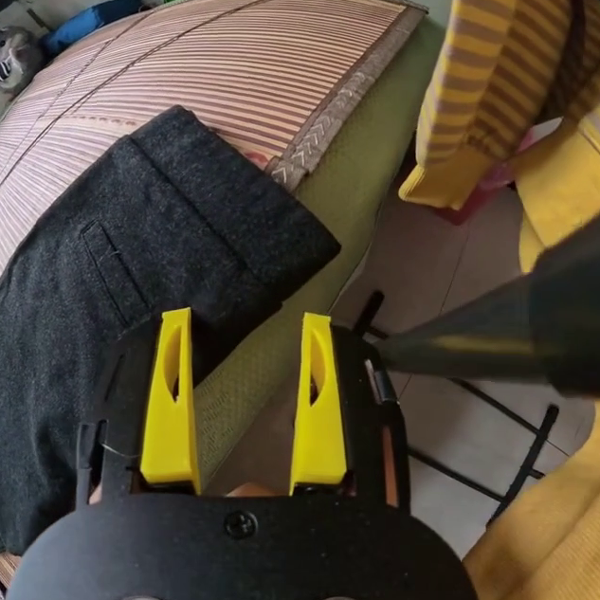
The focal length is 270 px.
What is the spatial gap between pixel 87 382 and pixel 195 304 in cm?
13.8

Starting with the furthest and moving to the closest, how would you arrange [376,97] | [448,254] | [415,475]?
[448,254]
[415,475]
[376,97]

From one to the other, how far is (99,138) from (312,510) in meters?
0.47

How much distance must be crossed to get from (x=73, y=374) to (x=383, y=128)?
434 millimetres

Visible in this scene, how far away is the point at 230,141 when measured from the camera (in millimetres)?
243

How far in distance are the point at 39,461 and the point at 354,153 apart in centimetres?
49.8

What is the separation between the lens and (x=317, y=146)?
237mm

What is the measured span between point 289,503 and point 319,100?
0.33m

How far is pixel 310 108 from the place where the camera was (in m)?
0.25

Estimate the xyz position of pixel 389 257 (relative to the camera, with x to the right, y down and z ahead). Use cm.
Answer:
(27.6, -13.2, 80.2)

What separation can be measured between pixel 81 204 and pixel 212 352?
233mm

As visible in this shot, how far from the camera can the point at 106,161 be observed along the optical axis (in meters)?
0.22

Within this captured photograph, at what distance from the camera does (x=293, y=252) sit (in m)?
0.20

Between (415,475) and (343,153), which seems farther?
(415,475)

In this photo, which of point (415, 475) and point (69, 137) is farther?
point (415, 475)

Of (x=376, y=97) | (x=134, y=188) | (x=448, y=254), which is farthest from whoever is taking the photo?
(x=448, y=254)

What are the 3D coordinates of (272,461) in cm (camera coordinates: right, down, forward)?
(-6.4, 45.1, 66.0)

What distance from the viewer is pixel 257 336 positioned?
0.22 meters

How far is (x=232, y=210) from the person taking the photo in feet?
0.67

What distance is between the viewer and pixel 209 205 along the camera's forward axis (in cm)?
20.6

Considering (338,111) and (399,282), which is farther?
(399,282)

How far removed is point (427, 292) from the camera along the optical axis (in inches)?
29.96

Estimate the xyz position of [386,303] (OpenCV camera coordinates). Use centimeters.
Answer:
(25.2, 0.8, 76.3)
